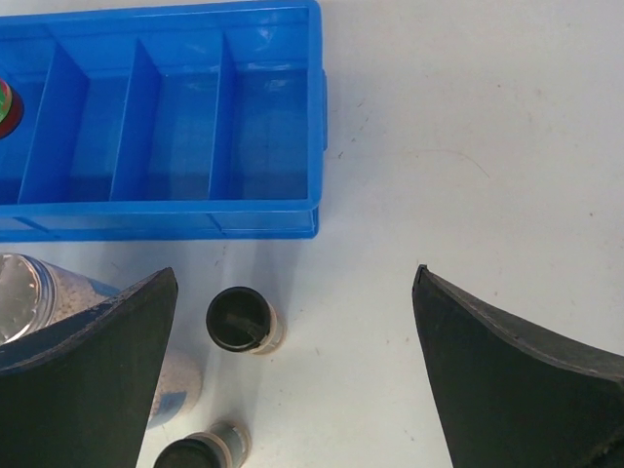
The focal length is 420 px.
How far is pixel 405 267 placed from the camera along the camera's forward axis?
14.70 inches

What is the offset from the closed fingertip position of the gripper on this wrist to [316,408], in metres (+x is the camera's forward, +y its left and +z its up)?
(0.193, -0.010, -0.125)

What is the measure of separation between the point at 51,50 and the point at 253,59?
0.201m

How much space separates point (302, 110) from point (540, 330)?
14.32 inches

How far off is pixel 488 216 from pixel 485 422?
1.045 feet

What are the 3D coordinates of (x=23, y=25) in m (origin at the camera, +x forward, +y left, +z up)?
(0.374, 0.265, 0.192)

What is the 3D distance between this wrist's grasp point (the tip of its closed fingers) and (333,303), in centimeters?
22.3

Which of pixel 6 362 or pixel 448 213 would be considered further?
pixel 448 213

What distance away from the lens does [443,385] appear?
0.121 m

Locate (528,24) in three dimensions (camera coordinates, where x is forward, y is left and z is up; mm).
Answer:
(446, -228, 220)

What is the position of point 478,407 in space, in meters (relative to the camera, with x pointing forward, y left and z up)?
(0.098, -0.038, -0.040)

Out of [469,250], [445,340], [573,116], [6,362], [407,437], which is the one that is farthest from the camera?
[573,116]

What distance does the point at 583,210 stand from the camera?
0.382 meters

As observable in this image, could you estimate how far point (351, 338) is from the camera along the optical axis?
0.357 meters

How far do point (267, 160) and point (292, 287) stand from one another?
127 millimetres

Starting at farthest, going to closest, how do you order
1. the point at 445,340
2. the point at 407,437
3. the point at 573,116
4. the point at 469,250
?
1. the point at 573,116
2. the point at 469,250
3. the point at 407,437
4. the point at 445,340

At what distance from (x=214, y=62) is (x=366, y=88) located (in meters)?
0.158

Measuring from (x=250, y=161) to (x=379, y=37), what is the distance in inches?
7.75

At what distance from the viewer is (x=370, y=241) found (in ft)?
1.254

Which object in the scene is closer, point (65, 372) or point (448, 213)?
point (65, 372)

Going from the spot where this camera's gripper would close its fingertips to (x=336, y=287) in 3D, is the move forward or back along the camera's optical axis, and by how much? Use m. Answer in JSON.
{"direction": "forward", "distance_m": 0.221}

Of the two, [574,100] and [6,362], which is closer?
[6,362]

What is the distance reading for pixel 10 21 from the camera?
37.4 cm

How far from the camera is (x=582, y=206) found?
0.383 metres

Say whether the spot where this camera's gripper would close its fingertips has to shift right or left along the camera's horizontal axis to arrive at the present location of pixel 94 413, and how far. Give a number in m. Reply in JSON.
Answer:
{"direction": "left", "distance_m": 0.040}

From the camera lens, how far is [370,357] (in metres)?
0.352

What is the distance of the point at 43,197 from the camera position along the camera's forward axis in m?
0.371
